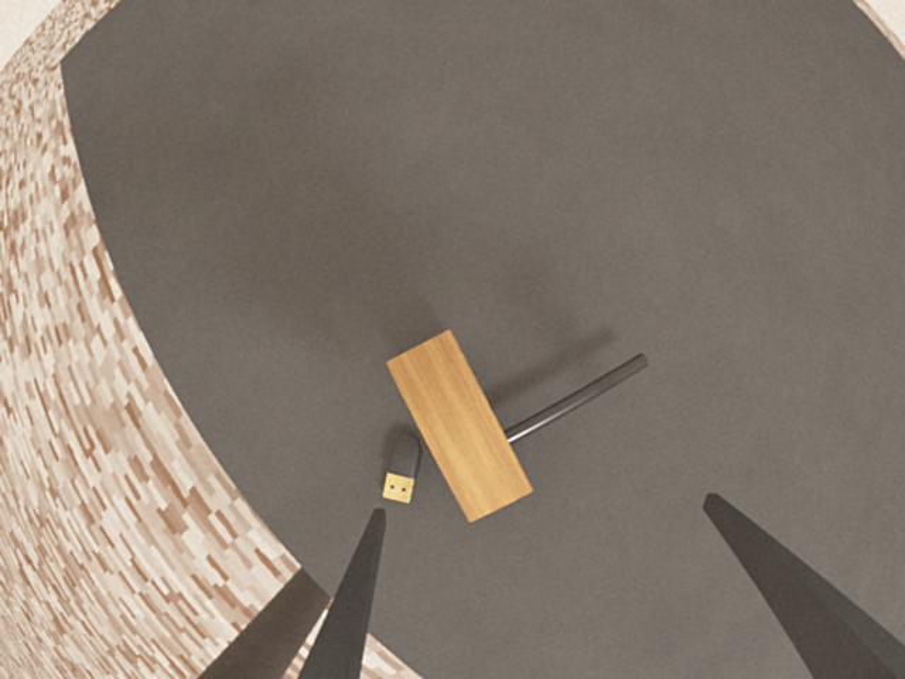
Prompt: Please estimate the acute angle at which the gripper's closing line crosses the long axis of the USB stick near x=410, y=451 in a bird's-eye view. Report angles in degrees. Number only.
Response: 80

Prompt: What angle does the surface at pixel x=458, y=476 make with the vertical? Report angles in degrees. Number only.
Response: 90

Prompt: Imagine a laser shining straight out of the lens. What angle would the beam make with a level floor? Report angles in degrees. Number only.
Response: 84

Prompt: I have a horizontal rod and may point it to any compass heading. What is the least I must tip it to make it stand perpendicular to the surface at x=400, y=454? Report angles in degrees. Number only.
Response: 88

